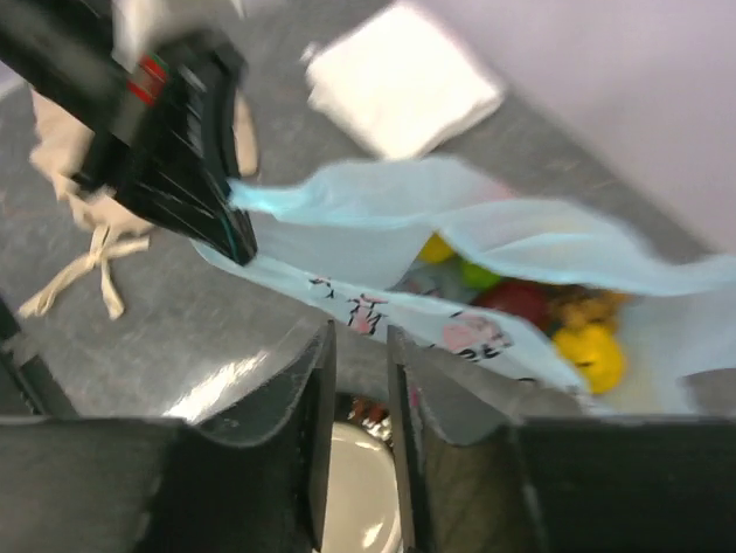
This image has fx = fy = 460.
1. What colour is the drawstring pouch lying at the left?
Beige
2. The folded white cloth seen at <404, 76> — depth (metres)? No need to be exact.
0.60 meters
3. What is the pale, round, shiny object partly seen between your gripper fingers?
A plate or shallow dish
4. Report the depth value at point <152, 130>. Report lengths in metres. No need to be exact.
0.22 meters
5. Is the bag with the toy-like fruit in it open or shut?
Open
